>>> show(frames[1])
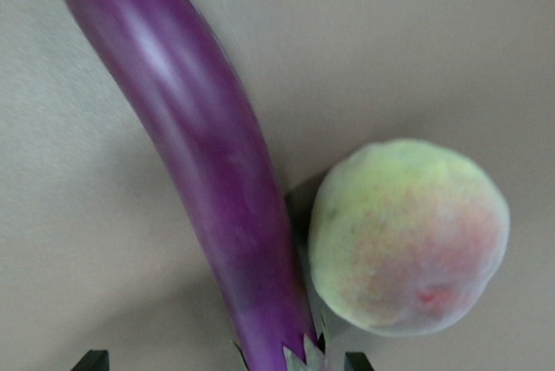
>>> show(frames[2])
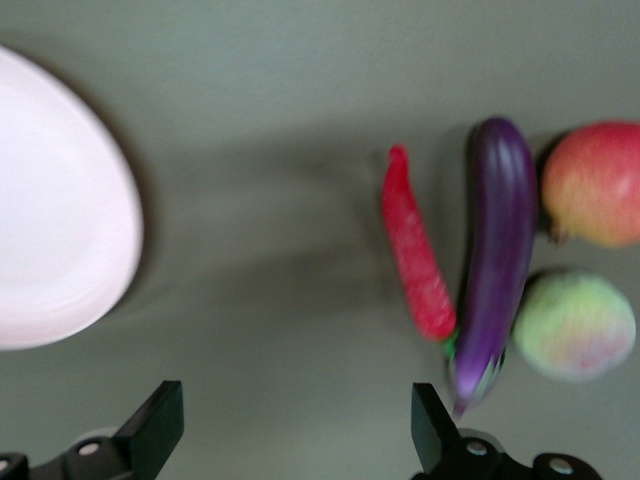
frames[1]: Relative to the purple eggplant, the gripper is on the right.
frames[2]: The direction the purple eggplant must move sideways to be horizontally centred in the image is left.
